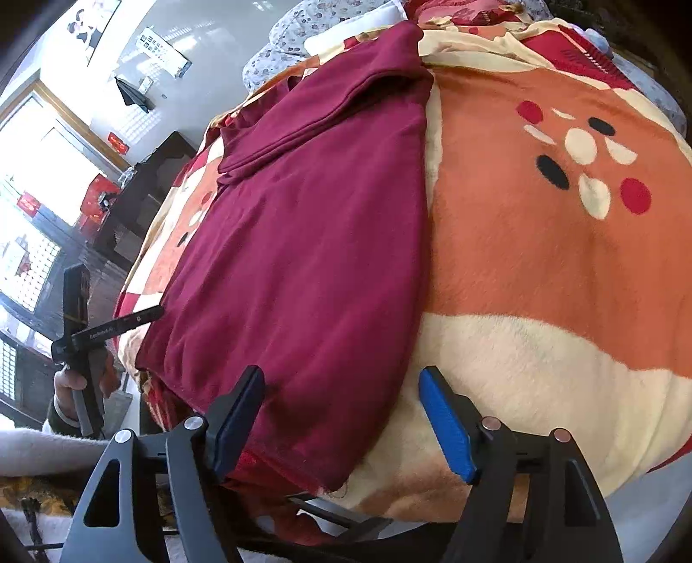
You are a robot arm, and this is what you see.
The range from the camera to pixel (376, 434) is 119 millimetres.
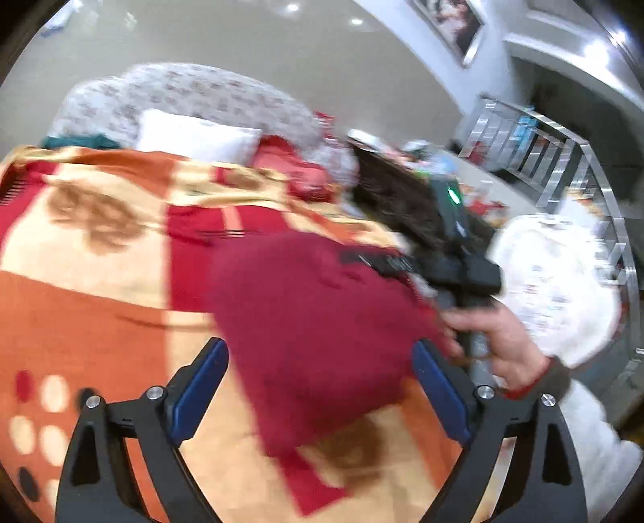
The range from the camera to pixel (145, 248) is 248 millimetres.
